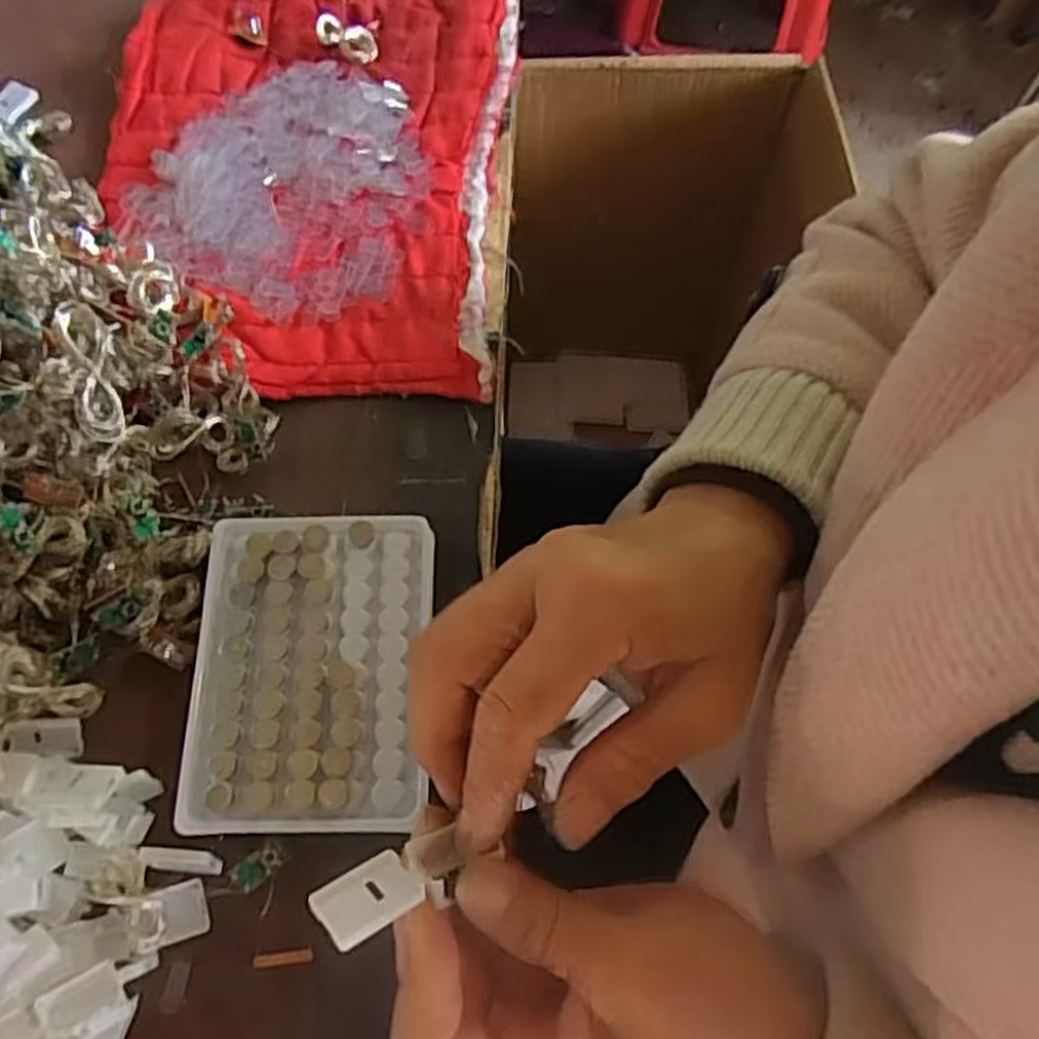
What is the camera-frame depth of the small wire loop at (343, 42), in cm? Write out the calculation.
Opposite edges: (315, 28), (379, 52)
Actual size across the view ≈ 4.1 cm
Size in the image = √((379 − 315)² + (52 − 28)²) = 68 px
Focal length ≈ 810 px
Depth = focal length × actual size ÷ size in the image = 810 × 4.1 ÷ 68 = 48.8 cm
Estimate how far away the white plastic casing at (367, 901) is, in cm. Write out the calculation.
Opposite edges: (322, 930), (417, 870)
Actual size across the view ≈ 3.1 cm
Size in the image = √((417 − 322)² + (930 − 870)²) = 112 px
Depth = focal length × actual size ÷ size in the image = 810 × 3.1 ÷ 112 = 22.4 cm
